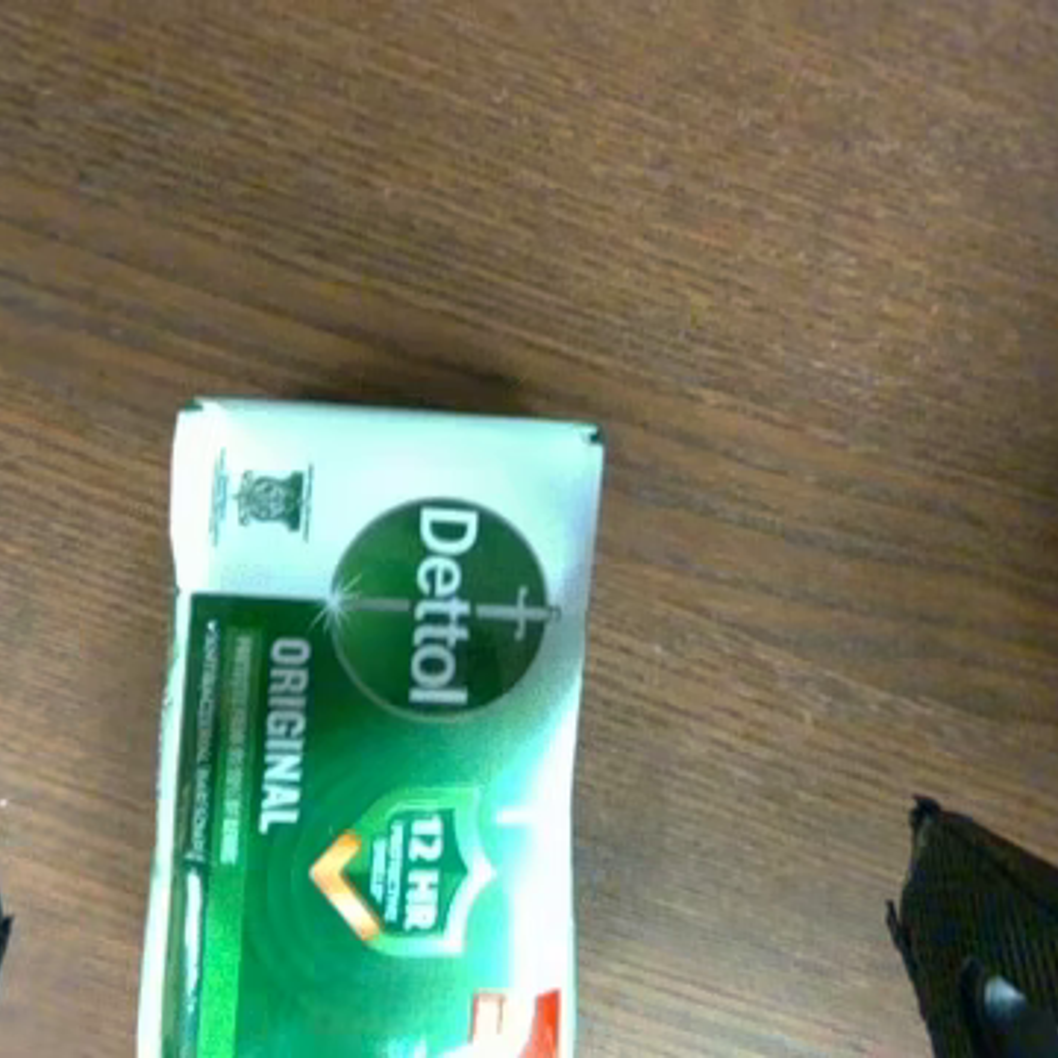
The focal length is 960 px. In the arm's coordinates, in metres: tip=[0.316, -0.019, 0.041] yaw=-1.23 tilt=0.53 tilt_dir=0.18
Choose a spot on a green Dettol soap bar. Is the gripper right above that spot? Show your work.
Green Dettol soap bar: at (360, 900)
Going straight down, the gripper lands at: (433, 818)
Offset right in the image ≈ -0.009 m
Offset up in the image ≈ -0.010 m
Image right, in the arm's axes = (cos(yaw), sin(yaw)) = (cos(-1.23), sin(-1.23)) = (0.334, -0.942)
Image up, in the arm's axes = (-sin(yaw), cos(yaw)) = (0.942, 0.334)
Move = offset right × image right + offset up × image up = -0.009 × (0.334, -0.942) + (-0.010) × (0.942, 0.334) = (-0.012, 0.005) m
Target = tip + move = (0.316, -0.019) + (-0.012, 0.005) = (0.304, -0.014) m
Length of the move = √((-0.012)² + 0.005²) = 0.013 m
Lined up (within 0.02 m)? 0.013 < 0.02, so yes
